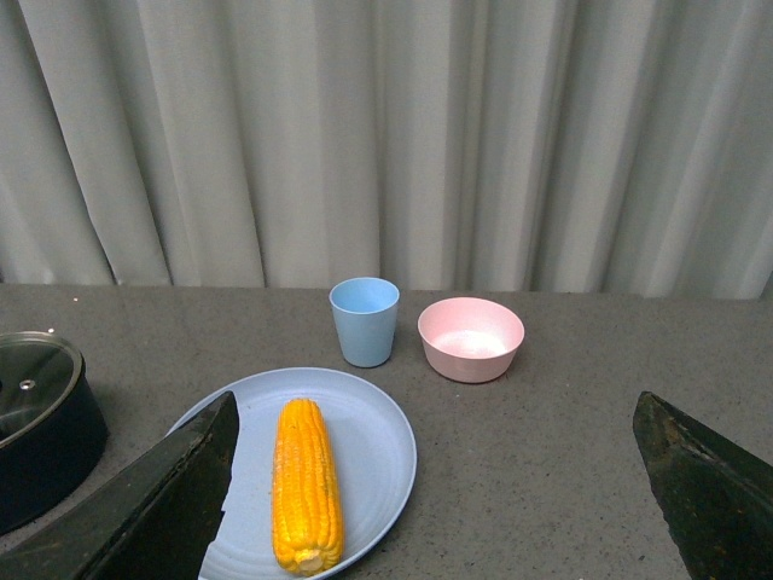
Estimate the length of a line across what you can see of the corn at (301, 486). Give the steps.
Physical size ≈ 5.0 cm
Endpoints: (272, 486), (338, 486)
Size in the image = 338 - 272 = 66 px
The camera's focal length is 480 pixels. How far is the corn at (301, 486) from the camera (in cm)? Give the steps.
Distance from the camera = focal length × physical size / size in the image = 480 × 5.0 / 66 = 36.4 cm
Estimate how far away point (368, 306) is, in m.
0.57
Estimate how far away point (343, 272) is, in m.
0.70
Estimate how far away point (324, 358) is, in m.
0.57
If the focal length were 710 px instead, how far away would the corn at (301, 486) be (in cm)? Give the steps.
Distance from the camera = focal length × physical size / size in the image = 710 × 5.0 / 66 = 53.8 cm
